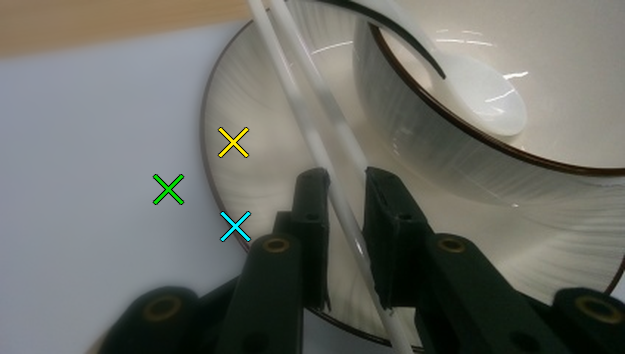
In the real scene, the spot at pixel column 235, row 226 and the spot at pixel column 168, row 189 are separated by 54 millimetres, point to point.
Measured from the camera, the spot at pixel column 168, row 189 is 141 millimetres away.
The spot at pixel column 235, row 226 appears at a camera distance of 104 millimetres.
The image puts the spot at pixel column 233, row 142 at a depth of 132 millimetres.
